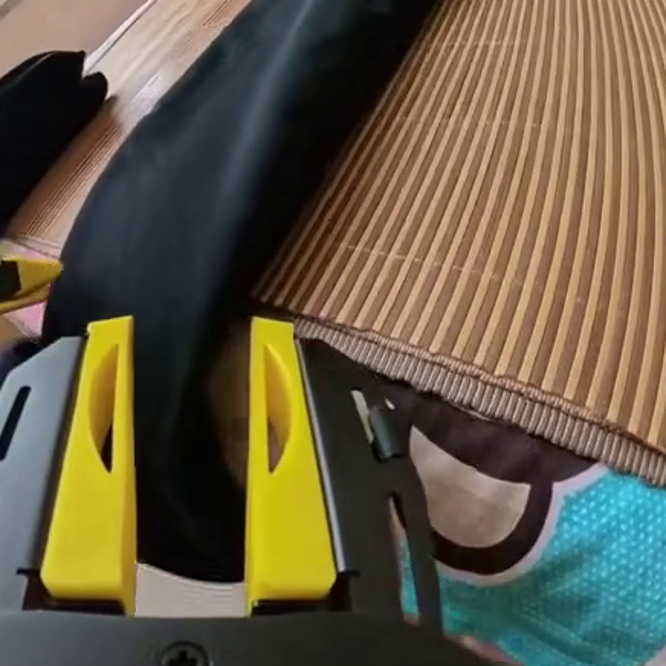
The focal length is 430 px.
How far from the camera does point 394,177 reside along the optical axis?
21.0cm

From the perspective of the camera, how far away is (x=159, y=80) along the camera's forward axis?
17.86 inches

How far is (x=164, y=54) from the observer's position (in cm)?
50.9

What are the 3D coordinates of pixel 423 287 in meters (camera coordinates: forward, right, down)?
(0.176, 0.037, -0.018)

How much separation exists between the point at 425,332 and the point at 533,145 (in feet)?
0.367

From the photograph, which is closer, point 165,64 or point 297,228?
point 297,228

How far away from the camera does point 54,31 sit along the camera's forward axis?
0.946m

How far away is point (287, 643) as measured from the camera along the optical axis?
48 mm

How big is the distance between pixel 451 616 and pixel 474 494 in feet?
0.151

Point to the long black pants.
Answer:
[246, 151]

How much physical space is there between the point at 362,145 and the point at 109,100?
1.615 feet

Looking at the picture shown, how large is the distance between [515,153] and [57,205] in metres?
0.430

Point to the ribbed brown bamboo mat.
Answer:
(642, 197)

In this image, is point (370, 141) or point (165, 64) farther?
point (165, 64)

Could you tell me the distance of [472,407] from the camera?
14.4 centimetres

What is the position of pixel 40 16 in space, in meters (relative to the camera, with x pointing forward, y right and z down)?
(0.900, -0.816, -1.026)

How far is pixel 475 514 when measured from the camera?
135mm

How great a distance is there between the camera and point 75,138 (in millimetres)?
482

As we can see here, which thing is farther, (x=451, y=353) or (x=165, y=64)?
(x=165, y=64)
